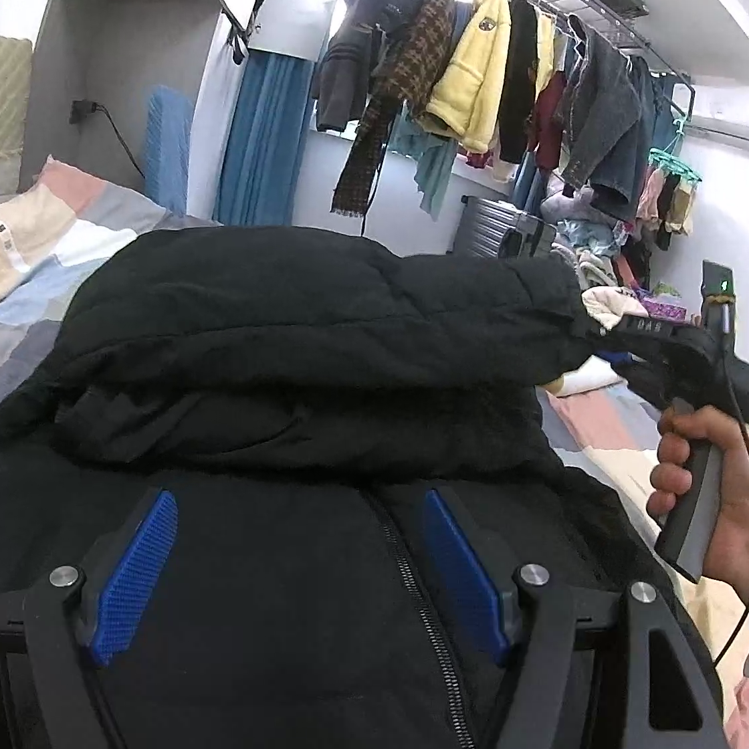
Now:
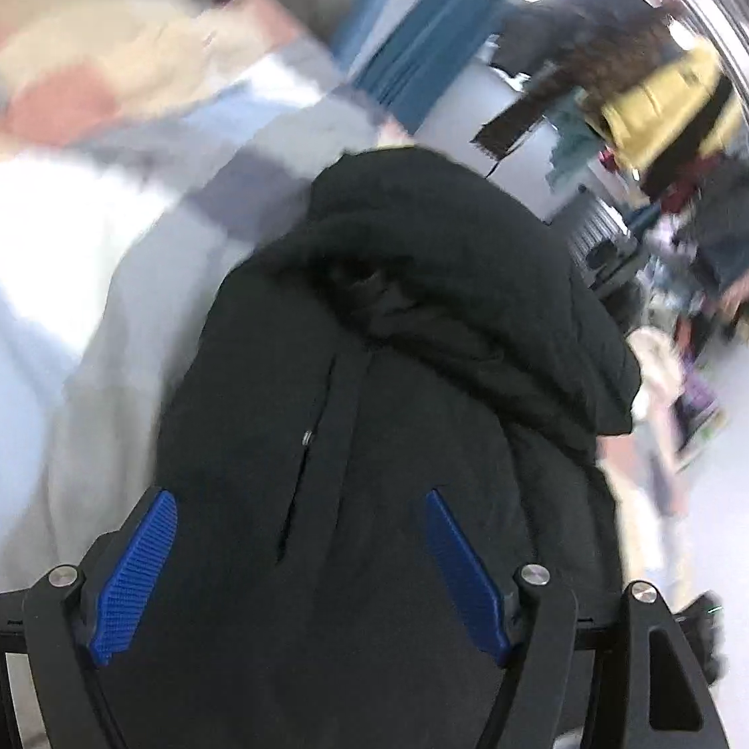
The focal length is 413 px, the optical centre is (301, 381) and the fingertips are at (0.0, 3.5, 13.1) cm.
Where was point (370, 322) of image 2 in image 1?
[101, 451]
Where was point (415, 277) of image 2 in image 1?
[131, 373]
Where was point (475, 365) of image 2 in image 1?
[271, 447]
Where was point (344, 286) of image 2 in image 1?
[60, 422]
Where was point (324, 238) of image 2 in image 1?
[36, 376]
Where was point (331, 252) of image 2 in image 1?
[45, 392]
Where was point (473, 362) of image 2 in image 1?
[265, 444]
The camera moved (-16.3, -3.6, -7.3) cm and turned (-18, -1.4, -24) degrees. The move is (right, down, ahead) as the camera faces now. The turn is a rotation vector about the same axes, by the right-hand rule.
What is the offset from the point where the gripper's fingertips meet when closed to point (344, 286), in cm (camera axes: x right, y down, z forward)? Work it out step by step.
In image 1: (60, 422)
Lens distortion: too large to triangulate
Depth ≈ 29.7 cm
Right of the camera ≈ 3.2 cm
Down from the camera ≈ -7.0 cm
From the fingertips = (right, down, depth) - fingertips = (3.2, -7.0, 29.7) - (0.0, 3.5, 13.1) = (3.2, -10.5, 16.6) cm
Would the fingertips close on that exact spot? no
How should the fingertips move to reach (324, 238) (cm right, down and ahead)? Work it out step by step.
In image 1: (36, 376)
Lens distortion: too large to triangulate
Depth ≈ 29.6 cm
Right of the camera ≈ 1.8 cm
Down from the camera ≈ -10.7 cm
From the fingertips = (right, down, depth) - fingertips = (1.8, -10.7, 29.6) - (0.0, 3.5, 13.1) = (1.8, -14.2, 16.5) cm
Would the fingertips close on that exact spot? no
